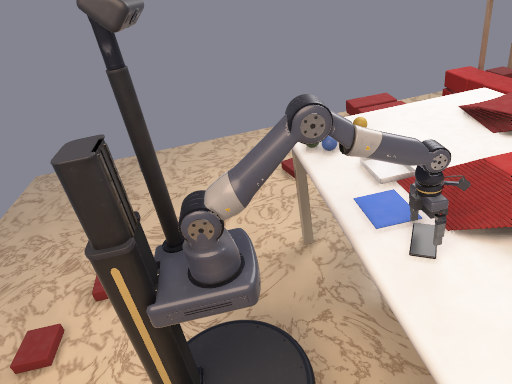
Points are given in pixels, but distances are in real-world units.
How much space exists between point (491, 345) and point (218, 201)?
0.656m

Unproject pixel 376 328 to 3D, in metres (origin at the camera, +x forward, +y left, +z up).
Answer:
(1.694, -0.554, -0.628)

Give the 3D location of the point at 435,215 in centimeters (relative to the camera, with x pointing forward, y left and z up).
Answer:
(94.1, -45.9, -6.0)

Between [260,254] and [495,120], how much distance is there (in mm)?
1404

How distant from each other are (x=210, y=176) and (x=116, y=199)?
2.474 meters

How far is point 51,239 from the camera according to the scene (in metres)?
2.834

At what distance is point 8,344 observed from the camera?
1.979 m

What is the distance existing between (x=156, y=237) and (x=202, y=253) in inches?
70.59

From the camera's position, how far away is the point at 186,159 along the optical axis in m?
3.743

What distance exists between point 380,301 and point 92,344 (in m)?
1.474

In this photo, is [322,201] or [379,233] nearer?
[379,233]

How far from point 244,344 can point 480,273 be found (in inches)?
34.83

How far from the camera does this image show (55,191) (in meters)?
3.593

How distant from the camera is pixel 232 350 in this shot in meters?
1.419

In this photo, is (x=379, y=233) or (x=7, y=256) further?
(x=7, y=256)

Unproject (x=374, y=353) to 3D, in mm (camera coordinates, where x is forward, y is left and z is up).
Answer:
(1589, -512, -697)

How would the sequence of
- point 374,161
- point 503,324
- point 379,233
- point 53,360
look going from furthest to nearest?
1. point 53,360
2. point 374,161
3. point 379,233
4. point 503,324

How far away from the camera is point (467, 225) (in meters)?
1.046

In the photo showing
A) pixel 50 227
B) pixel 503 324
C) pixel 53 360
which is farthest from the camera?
pixel 50 227

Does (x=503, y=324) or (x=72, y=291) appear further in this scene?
(x=72, y=291)

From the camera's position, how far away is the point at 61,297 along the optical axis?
223.6cm

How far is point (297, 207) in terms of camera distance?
2.659 metres

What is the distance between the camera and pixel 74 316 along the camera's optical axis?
207.9 cm
